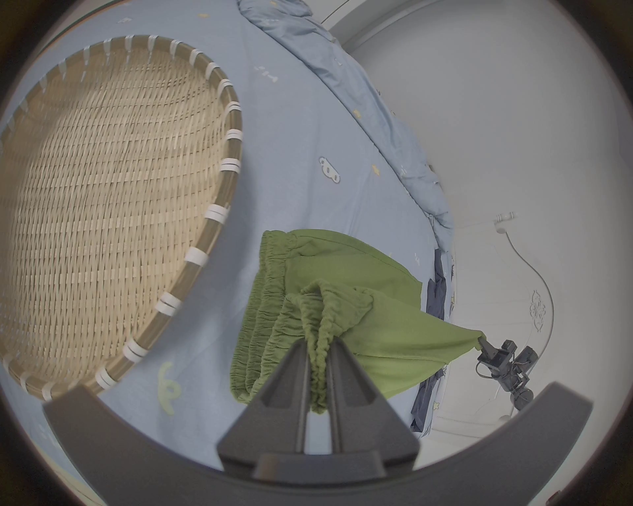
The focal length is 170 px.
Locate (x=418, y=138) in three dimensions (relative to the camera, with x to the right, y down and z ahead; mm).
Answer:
(483, -536, 630)

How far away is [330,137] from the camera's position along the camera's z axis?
27.6 cm

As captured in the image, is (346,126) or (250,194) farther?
(346,126)

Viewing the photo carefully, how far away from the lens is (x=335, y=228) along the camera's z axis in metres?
0.239

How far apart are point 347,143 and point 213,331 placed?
0.379 m

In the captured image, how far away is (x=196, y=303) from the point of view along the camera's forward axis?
0.124 metres

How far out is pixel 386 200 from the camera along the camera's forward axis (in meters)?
0.364

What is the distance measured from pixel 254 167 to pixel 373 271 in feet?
0.718

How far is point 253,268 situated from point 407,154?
1.918 feet

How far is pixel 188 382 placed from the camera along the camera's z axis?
0.337ft

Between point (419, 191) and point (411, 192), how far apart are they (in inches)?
1.64

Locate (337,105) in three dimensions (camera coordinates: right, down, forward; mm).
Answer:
(52, -347, 322)

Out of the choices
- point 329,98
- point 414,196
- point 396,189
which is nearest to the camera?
point 329,98

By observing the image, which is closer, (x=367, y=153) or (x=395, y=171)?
(x=367, y=153)

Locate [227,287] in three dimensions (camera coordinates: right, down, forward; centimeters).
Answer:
(-8.0, 3.1, 14.3)

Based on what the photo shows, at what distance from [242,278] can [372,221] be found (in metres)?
0.250

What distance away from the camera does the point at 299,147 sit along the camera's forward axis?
224 millimetres

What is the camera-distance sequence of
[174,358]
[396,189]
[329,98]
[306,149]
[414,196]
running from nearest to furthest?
[174,358] → [306,149] → [329,98] → [396,189] → [414,196]

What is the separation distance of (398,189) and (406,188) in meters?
0.100

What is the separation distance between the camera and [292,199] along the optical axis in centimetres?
20.1

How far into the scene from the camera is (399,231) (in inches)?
14.99

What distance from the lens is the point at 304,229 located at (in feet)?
0.646

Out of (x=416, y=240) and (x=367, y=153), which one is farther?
(x=416, y=240)
